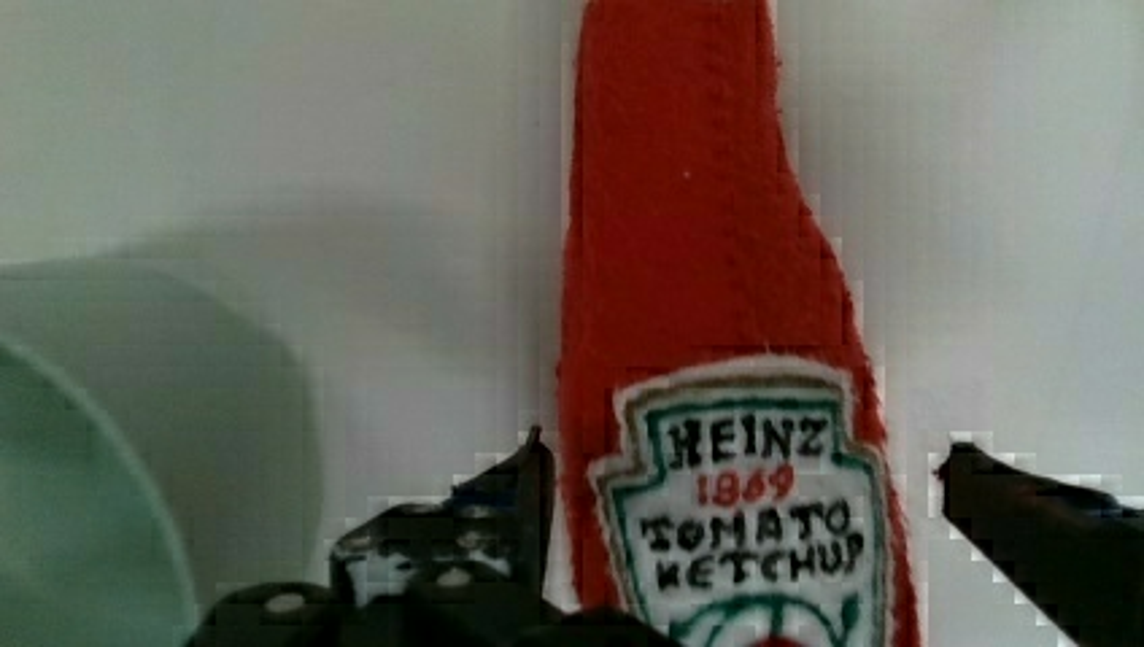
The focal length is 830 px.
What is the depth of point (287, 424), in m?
0.199
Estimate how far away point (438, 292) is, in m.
0.204
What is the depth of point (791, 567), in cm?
14.9
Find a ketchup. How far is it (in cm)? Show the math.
Pixel: (700, 254)
Opposite edges: (561, 327), (852, 321)
Apparent span = sqrt((852 - 561)^2 + (327 - 321)^2) = 291 px
Physical span: about 5.6 cm
Depth = focal length * physical span / apparent span = 830 * 5.6 / 291 = 16.0 cm
